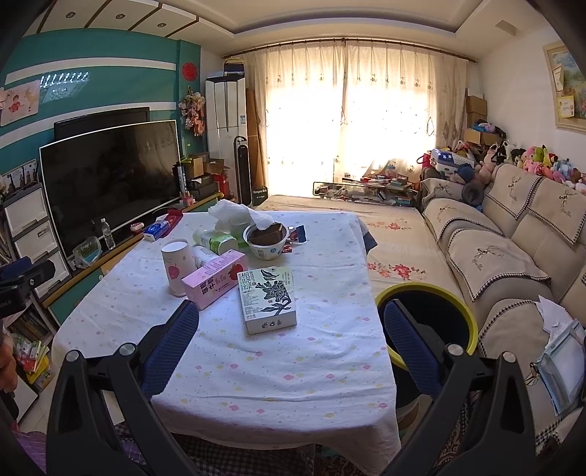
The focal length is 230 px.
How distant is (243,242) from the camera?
1.585 feet

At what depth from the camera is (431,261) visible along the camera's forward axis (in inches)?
52.16

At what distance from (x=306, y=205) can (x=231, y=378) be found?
2334 mm

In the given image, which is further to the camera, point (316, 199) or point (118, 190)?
point (316, 199)

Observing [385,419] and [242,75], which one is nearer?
[385,419]

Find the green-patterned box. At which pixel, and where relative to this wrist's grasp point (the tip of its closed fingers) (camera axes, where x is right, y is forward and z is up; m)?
[267, 300], offset (-0.034, 0.186, -0.052)

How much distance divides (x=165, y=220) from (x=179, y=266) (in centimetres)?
37.0

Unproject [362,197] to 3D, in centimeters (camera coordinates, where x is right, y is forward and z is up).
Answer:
(84.8, 252.7, 49.5)

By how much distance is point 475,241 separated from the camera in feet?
3.208

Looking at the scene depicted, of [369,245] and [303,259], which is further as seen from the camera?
[369,245]

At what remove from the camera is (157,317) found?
1.021 feet

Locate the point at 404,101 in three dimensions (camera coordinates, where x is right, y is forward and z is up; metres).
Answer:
(1.392, 2.124, 1.693)

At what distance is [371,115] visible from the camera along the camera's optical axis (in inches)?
92.99

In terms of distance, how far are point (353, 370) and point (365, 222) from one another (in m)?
1.848

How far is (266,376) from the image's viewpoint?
234 millimetres

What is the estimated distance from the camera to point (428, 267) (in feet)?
4.140

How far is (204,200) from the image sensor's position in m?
2.155

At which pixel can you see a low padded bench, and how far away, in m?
(392, 234), 1.714 m

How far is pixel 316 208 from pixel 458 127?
2.149 meters

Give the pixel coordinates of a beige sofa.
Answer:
(513, 256)
